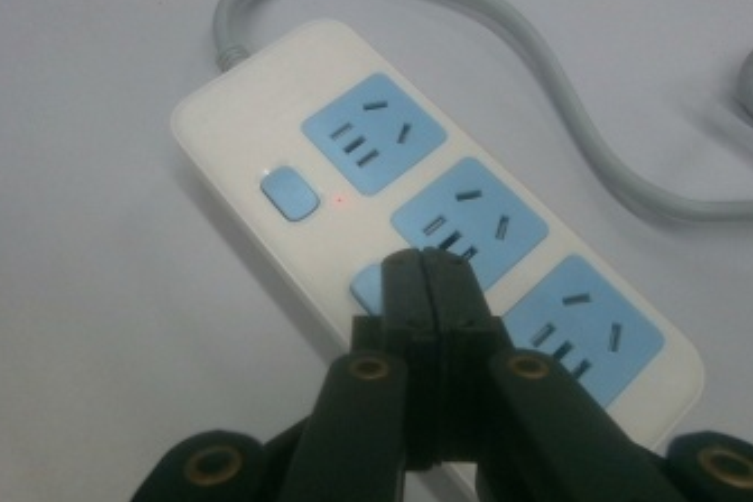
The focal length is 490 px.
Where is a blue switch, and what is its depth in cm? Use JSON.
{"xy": [290, 193], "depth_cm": 14.3}
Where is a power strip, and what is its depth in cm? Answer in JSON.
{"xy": [348, 171], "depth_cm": 14.6}
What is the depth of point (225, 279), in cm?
16.3
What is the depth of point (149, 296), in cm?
16.0
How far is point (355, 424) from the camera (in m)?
0.06
